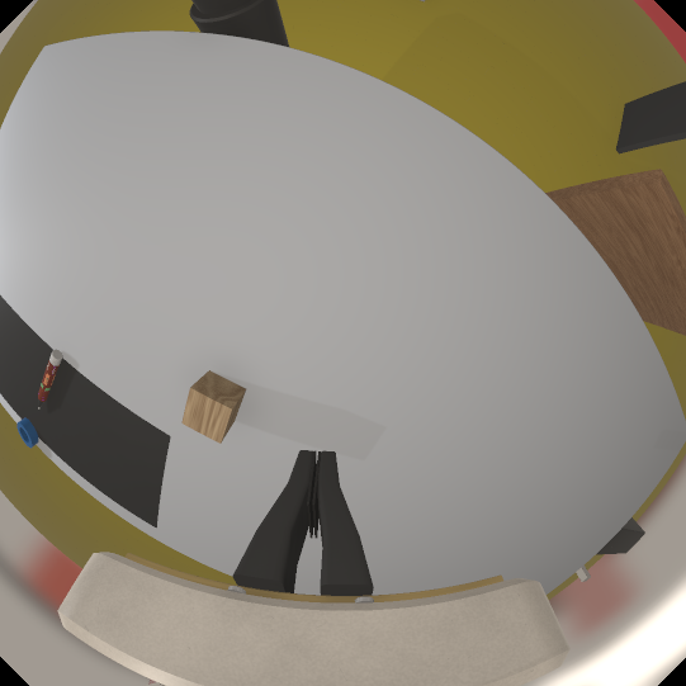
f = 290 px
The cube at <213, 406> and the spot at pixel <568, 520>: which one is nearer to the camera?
cube at <213, 406>
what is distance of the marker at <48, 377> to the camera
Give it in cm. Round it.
23
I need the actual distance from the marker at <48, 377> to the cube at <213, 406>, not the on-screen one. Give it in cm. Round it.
28
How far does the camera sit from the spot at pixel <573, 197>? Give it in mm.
624
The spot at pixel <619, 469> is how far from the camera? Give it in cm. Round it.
30
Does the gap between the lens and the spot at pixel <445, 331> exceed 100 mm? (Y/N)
Y
